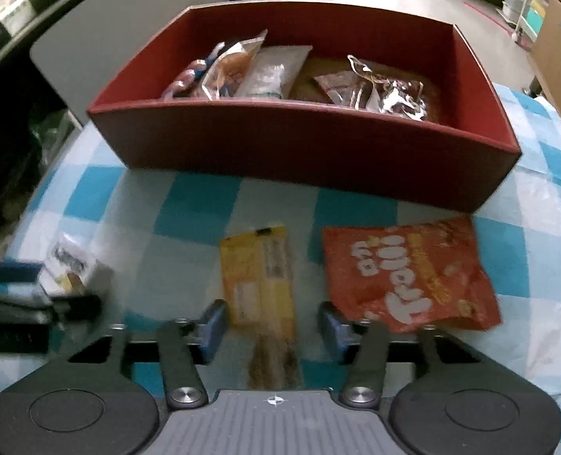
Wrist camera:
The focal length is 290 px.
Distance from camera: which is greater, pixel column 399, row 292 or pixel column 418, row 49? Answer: pixel column 418, row 49
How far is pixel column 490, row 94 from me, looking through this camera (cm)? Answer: approximately 14.5 cm
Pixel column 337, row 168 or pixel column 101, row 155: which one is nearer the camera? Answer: pixel column 337, row 168
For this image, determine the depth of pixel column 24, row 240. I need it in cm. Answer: approximately 21.1 cm
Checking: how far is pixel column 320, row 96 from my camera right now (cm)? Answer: approximately 23.7 cm
